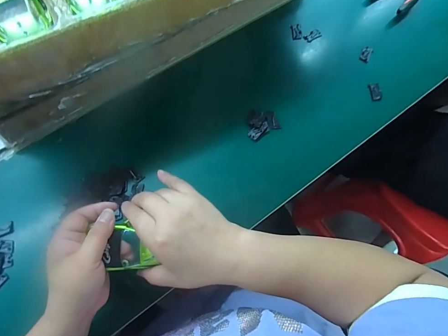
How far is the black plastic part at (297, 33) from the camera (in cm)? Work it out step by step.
Edges: (296, 23), (296, 40)
Actual span: about 3.2 cm
Span in the image = 40 - 23 = 17 px
Focal length: about 280 px
Distance = focal length * actual span / span in the image = 280 * 3.2 / 17 = 52.7 cm
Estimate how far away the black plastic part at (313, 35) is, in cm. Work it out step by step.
Edges: (304, 40), (320, 31)
Actual span: about 3.5 cm
Span in the image = sqrt((320 - 304)^2 + (40 - 31)^2) = 18 px
Distance = focal length * actual span / span in the image = 280 * 3.5 / 18 = 54.4 cm
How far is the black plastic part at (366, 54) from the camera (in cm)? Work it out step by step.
Edges: (369, 47), (362, 62)
Actual span: about 3.1 cm
Span in the image = sqrt((369 - 362)^2 + (62 - 47)^2) = 17 px
Distance = focal length * actual span / span in the image = 280 * 3.1 / 17 = 51.1 cm
